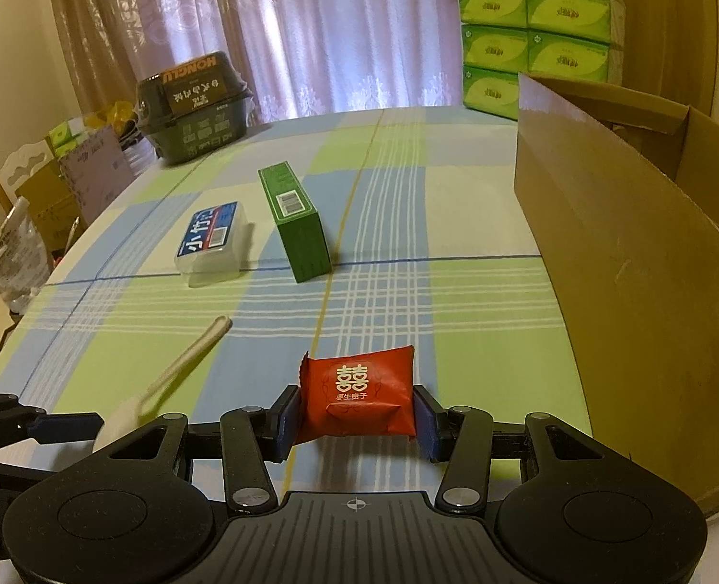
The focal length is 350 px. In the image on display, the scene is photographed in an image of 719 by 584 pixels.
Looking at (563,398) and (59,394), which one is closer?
(563,398)

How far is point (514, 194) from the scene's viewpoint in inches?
13.37

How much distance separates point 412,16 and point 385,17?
0.105 m

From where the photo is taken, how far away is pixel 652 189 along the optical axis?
0.097 m

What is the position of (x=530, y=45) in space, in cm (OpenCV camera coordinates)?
(26.0, -37.8, 40.6)

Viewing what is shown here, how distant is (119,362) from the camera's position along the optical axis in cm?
23.6

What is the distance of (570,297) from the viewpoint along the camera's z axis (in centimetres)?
20.2

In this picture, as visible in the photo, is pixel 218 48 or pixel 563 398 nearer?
pixel 563 398

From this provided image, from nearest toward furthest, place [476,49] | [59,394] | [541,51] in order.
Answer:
1. [59,394]
2. [541,51]
3. [476,49]

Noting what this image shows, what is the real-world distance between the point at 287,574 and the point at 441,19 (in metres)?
1.540

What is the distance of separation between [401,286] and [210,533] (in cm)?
22.6

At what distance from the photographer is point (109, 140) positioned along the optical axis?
3.385 feet

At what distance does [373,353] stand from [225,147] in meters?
0.563

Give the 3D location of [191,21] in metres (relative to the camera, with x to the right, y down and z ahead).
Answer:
(-0.677, -1.124, 1.043)

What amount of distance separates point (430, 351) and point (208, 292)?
0.189m

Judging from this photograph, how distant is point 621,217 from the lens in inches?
4.94

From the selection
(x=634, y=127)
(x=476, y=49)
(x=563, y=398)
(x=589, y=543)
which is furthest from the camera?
(x=476, y=49)

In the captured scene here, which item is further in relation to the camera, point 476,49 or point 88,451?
point 476,49

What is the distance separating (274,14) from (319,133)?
104.6 cm

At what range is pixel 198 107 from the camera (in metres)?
0.497

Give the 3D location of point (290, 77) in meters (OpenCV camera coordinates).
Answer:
(-0.283, -0.896, 1.286)

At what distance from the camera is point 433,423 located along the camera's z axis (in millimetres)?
101

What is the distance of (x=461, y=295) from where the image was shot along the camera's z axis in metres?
0.246
